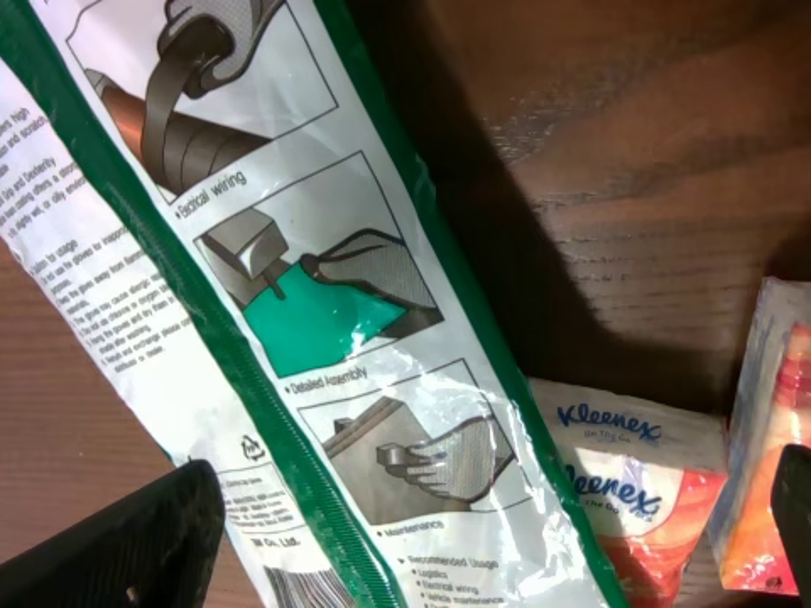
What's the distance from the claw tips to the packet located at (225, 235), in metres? 0.080 metres.
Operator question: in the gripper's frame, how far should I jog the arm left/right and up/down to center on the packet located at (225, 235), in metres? Left: 0.057 metres / up: 0.034 metres.
